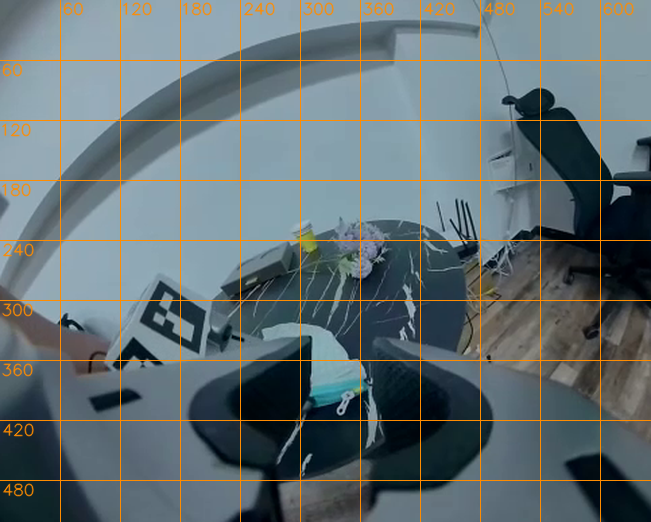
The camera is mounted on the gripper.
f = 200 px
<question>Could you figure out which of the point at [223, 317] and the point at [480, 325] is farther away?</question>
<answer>The point at [480, 325]</answer>
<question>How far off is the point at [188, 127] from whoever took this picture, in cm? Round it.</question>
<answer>64 cm</answer>
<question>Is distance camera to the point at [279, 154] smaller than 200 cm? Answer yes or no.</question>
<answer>Yes</answer>
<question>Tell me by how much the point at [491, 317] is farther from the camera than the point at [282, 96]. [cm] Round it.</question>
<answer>11 cm</answer>
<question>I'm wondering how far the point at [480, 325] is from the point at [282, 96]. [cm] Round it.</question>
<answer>134 cm</answer>
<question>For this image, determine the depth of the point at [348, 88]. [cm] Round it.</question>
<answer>71 cm</answer>
